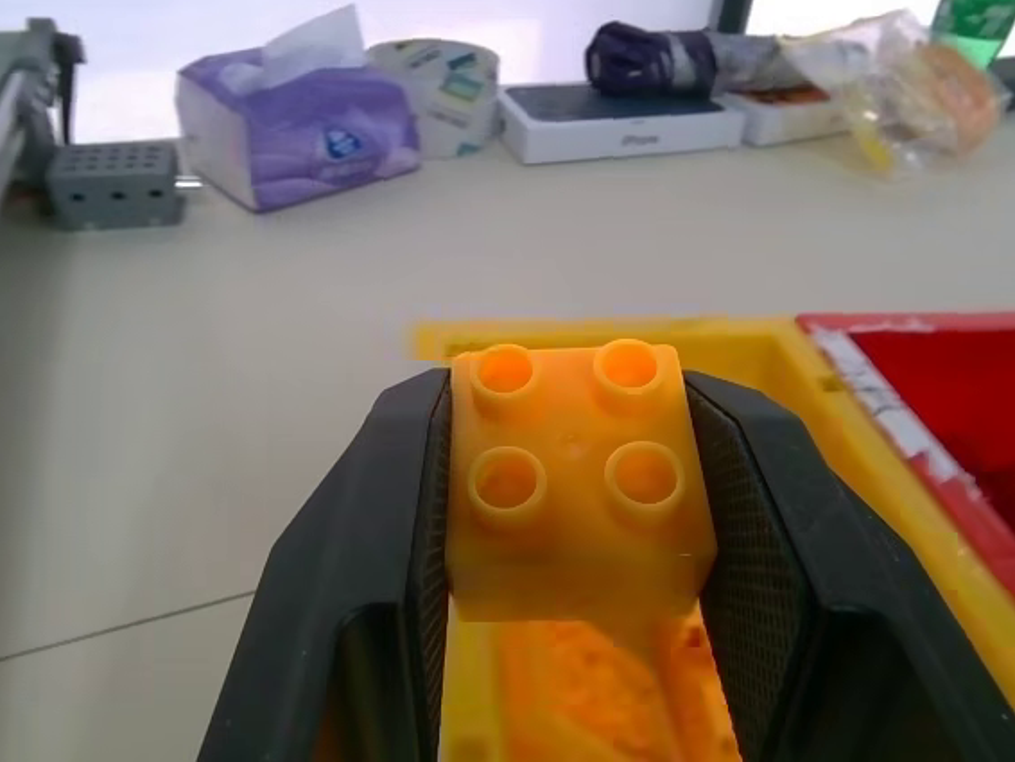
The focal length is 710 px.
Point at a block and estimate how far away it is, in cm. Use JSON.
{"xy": [580, 515], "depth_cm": 8.0}
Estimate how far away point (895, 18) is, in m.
0.612
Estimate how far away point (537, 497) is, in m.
0.079
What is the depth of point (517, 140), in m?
0.502
